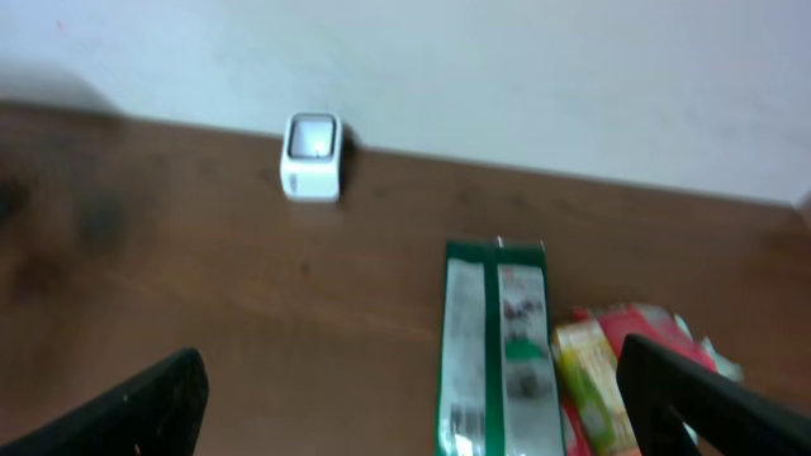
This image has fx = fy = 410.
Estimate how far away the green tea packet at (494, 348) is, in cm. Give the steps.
Real span ≈ 12.7 cm
Edge pixels: (442, 348), (549, 348)
Apparent span = 549 - 442 = 107 px
Distance = focal length * real span / apparent span = 410 * 12.7 / 107 = 48.7 cm
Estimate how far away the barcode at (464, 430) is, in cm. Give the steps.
Real span ≈ 3.4 cm
Edge pixels: (451, 430), (483, 430)
Apparent span = 483 - 451 = 32 px
Distance = focal length * real span / apparent span = 410 * 3.4 / 32 = 43.6 cm
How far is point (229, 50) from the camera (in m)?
0.650
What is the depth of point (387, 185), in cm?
68.8
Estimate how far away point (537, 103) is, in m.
0.627
